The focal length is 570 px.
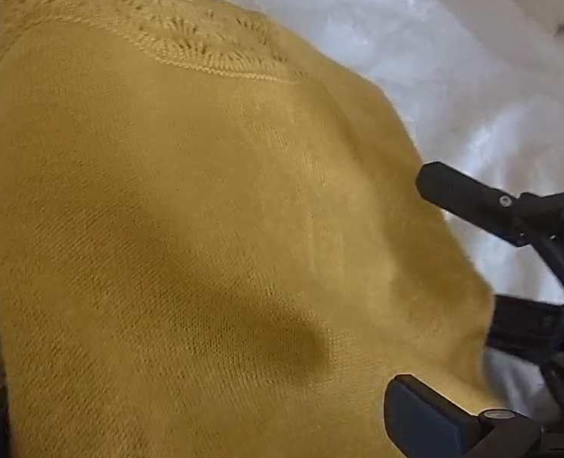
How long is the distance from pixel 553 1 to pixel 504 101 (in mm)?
786

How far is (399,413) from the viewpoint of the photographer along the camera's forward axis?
126 mm

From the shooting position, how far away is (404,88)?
0.447 meters

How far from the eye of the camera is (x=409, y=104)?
43.6 centimetres

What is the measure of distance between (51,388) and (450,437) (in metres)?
0.084

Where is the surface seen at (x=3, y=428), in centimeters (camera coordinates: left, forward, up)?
(5.7, 10.2, -4.1)

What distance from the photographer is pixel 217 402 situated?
0.438 ft

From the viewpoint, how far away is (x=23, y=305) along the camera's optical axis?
4.81 inches

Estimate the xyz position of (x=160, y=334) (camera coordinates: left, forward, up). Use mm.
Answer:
(29, 135, -26)

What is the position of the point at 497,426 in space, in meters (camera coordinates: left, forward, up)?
(-0.040, 0.094, -0.035)

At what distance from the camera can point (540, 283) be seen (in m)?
0.390

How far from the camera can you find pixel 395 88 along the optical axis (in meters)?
0.434

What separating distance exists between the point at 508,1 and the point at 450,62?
52.9cm

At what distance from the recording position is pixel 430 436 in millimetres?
112

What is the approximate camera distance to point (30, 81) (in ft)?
0.523
